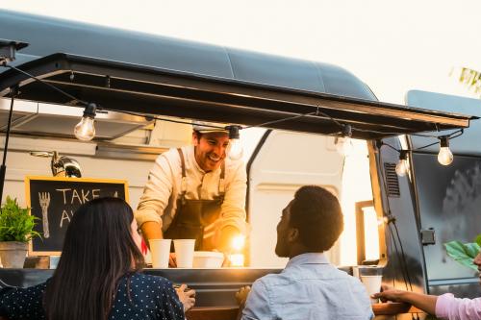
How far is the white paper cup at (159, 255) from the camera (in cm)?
403.1
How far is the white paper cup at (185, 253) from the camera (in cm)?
412.9
